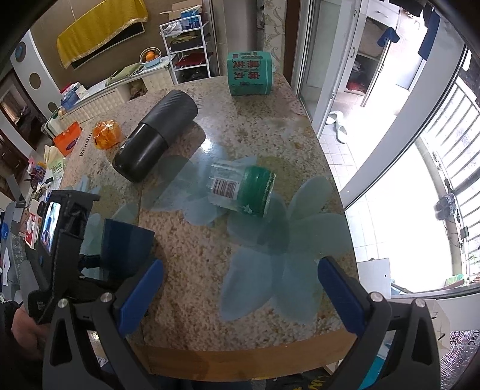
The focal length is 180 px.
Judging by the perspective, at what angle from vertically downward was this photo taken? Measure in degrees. ~26°
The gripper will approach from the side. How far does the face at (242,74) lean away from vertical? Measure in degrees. ~27°
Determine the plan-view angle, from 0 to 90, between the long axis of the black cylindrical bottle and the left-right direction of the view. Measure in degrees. ~60°
